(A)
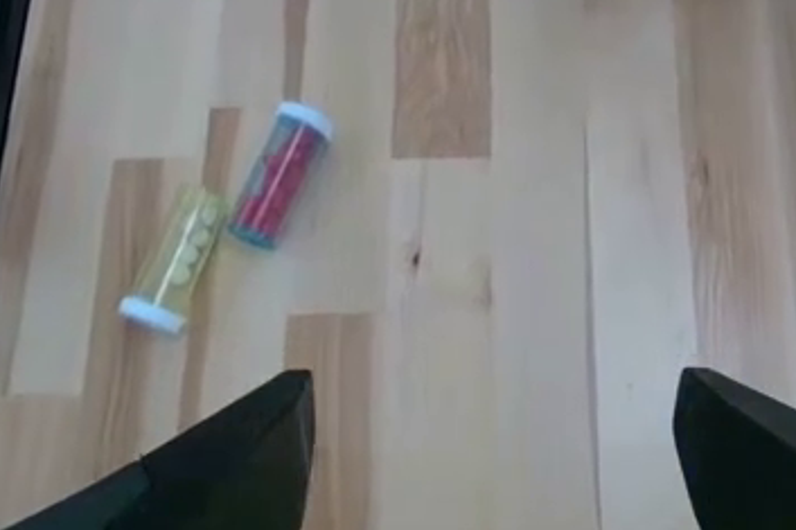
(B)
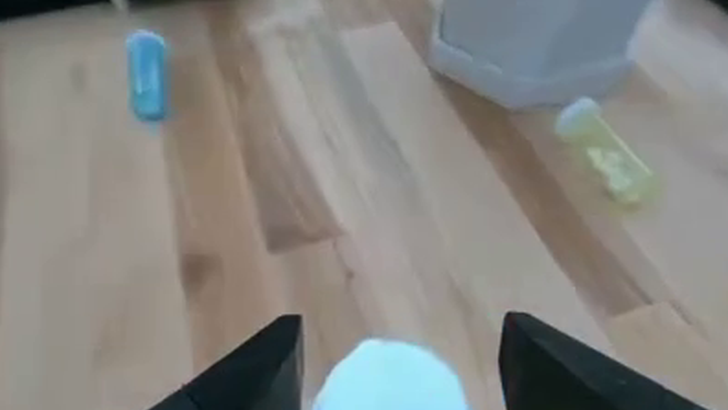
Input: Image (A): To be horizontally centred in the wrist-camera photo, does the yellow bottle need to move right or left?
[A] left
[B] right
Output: B
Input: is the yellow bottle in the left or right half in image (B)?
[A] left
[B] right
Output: B
